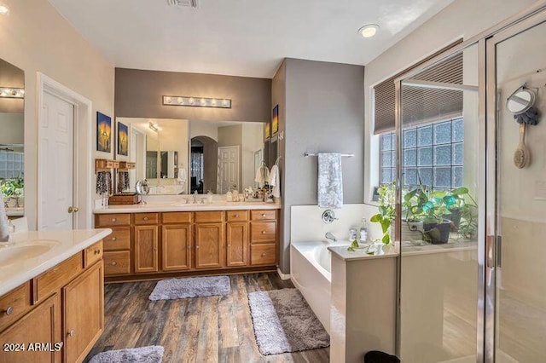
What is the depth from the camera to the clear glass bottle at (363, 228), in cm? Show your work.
Opposite edges: (363, 217), (363, 243)
Physical span across the view ≈ 31.8 cm
Span in the image = 243 - 217 = 26 px
Focal length ≈ 260 px
Depth = focal length * physical span / span in the image = 260 * 31.8 / 26 = 318.0 cm
